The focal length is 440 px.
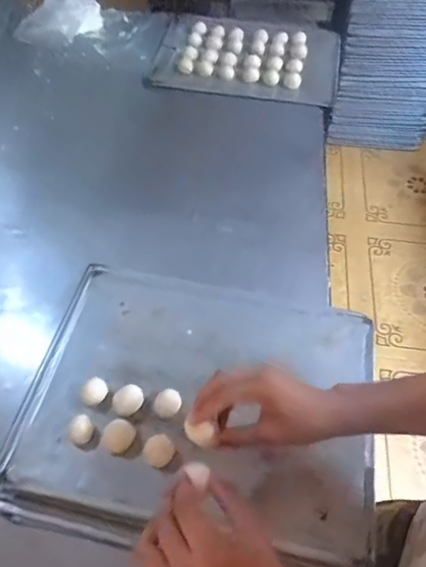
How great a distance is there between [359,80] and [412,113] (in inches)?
13.90

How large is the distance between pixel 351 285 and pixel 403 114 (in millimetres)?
1060

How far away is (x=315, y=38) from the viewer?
113.4 cm

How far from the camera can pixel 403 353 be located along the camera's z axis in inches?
62.56

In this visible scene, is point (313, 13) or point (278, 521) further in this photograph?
point (313, 13)

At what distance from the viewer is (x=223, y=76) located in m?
1.087

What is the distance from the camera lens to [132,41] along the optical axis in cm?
120.4

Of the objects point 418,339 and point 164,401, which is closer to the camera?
point 164,401

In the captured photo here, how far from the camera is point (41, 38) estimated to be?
1.239 metres

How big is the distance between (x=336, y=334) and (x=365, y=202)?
152.1 cm

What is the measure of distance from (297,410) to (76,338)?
1.172 ft

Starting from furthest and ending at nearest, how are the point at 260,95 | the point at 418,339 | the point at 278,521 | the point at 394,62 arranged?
the point at 394,62 > the point at 418,339 > the point at 260,95 > the point at 278,521

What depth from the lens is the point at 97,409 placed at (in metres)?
0.595

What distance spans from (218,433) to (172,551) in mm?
121

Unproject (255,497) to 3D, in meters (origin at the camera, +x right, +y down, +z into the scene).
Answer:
(0.051, 0.258, 0.532)

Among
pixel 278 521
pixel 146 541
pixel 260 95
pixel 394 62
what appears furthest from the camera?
pixel 394 62

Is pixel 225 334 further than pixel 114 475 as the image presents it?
Yes

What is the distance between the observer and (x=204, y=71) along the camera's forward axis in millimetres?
1130

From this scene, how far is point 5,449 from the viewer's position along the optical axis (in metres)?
0.563

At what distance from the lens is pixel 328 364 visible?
64.2cm

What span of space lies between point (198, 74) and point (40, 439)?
0.939 m

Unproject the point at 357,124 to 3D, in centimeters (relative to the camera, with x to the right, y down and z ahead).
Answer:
(72.1, -79.3, 220.0)

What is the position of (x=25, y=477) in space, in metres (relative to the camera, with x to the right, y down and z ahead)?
(-0.230, 0.239, 0.543)
